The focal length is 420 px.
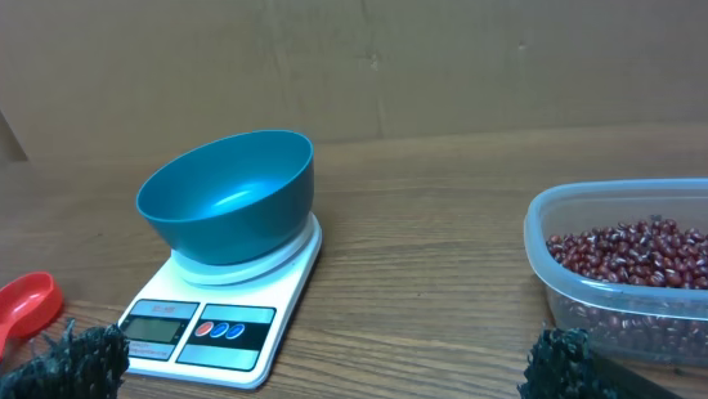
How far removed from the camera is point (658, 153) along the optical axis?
1.559ft

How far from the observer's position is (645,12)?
0.490 m

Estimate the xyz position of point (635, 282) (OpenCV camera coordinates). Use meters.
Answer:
(0.170, 0.050, 0.261)

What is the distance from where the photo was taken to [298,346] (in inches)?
12.84

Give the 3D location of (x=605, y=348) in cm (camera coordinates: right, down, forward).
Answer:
(15.7, 9.3, 26.8)

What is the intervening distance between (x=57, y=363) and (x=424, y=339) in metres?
0.276

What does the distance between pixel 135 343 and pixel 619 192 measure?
15.42 inches

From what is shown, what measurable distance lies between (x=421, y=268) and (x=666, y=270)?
17.5 centimetres

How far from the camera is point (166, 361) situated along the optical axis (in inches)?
12.40

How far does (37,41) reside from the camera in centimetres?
72.2

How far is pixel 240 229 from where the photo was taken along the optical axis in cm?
32.8

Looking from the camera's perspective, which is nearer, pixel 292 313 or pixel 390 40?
pixel 292 313

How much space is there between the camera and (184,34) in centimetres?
64.4

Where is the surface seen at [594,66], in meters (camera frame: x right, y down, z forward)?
(0.296, -0.165, 0.530)

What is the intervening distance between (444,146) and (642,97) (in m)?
0.245

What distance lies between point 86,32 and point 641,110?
85.0 centimetres

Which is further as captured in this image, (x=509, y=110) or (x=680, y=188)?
(x=509, y=110)

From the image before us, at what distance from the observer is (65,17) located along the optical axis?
68.2 centimetres

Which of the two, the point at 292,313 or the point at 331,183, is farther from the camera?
the point at 331,183

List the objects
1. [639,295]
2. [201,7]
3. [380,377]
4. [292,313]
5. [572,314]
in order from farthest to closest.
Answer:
[201,7], [292,313], [380,377], [572,314], [639,295]

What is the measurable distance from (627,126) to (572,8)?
16.4 centimetres

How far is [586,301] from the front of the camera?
0.237 m

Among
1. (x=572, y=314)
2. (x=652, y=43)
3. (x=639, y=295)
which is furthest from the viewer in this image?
(x=652, y=43)
